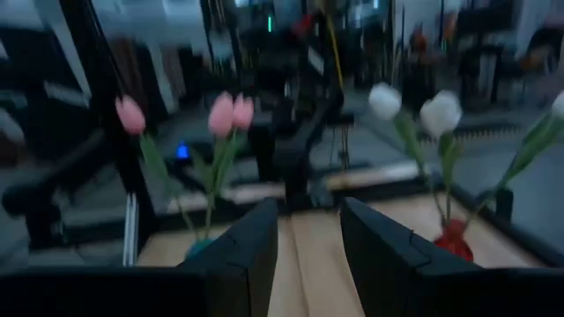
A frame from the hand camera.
The spot at pixel (415, 92) has a depth from the camera of 4652 mm.
The spot at pixel (498, 35) sits 3891 mm from the camera.
The distance from the camera to the spot at pixel (78, 246) is 667 mm.
In this image, the depth of the spot at pixel (508, 84) is roughly 4003 mm.
As the crow flies, the spot at pixel (118, 269) to the spot at pixel (419, 250) is 60 mm.
